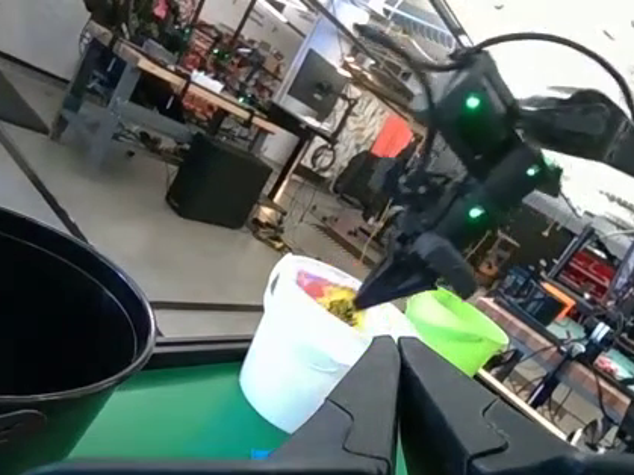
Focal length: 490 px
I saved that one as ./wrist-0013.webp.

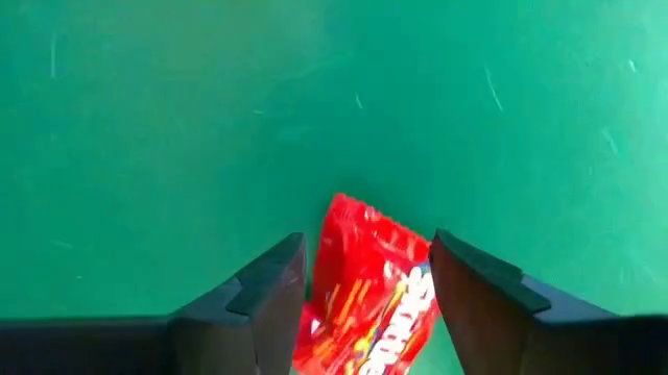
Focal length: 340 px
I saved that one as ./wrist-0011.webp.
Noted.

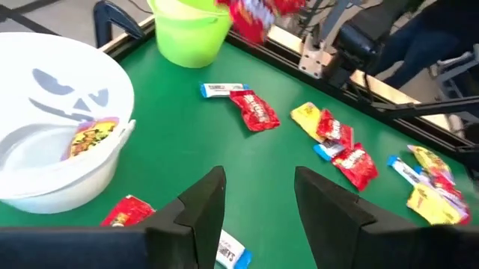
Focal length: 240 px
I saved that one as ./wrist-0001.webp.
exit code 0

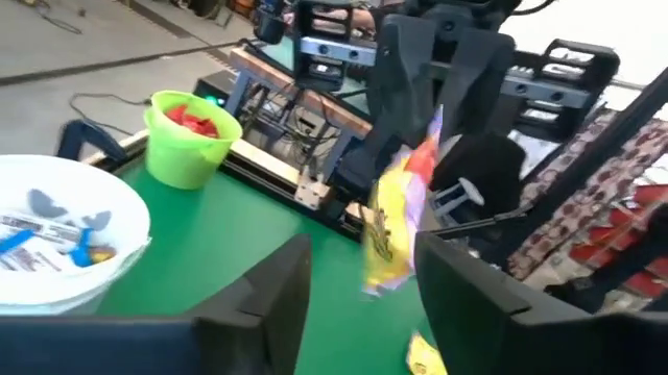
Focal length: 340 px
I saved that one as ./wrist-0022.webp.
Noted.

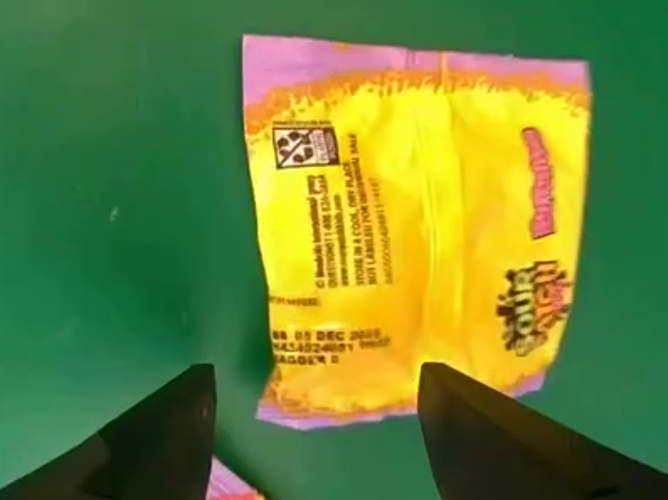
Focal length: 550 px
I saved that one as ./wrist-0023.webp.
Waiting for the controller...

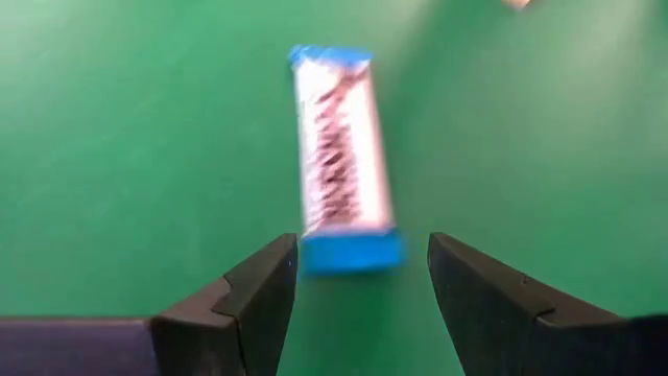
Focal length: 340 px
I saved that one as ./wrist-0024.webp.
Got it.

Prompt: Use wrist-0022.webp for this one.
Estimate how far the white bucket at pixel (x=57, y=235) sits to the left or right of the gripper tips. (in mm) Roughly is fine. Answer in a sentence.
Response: I'd say 289 mm left.

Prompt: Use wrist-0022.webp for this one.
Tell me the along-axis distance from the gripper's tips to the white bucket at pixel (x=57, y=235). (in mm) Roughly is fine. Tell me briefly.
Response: 201 mm.

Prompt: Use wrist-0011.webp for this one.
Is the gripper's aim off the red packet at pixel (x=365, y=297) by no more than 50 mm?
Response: Yes.

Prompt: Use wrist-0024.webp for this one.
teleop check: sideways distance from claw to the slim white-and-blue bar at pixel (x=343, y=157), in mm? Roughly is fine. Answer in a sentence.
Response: My estimate is 7 mm left.

